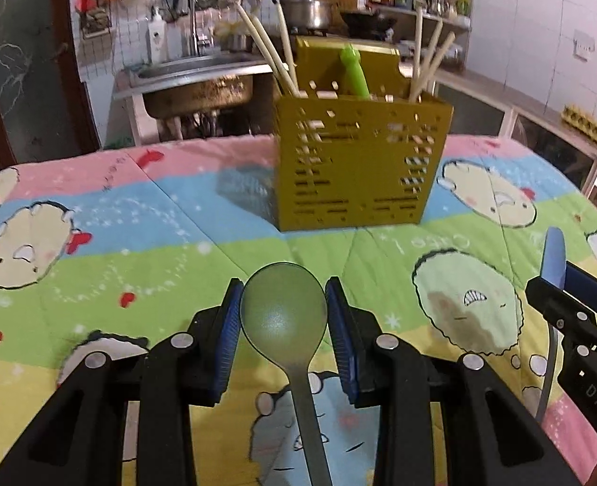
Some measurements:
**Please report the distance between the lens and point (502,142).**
46.0 cm

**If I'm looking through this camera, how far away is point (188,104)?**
91.6 cm

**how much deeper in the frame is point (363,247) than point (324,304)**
14.5 cm

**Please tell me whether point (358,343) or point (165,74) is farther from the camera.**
point (165,74)

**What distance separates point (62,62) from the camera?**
83.0 cm

